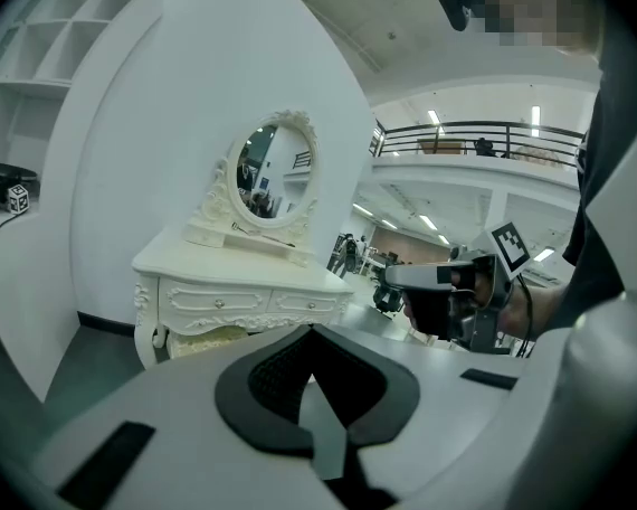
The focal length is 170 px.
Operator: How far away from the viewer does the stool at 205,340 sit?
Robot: Relative to the camera, the stool at 205,340 sits at a depth of 57.2 cm.
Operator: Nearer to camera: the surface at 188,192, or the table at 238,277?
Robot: When the surface at 188,192 and the table at 238,277 are compared by distance to the camera, the closer is the table at 238,277.
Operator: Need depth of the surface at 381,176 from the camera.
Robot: The distance from the camera to the surface at 381,176 is 300.3 cm.
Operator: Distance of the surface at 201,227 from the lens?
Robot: Relative to the camera, the surface at 201,227 sits at a depth of 62.9 cm.
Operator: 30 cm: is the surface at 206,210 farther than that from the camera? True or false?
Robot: True
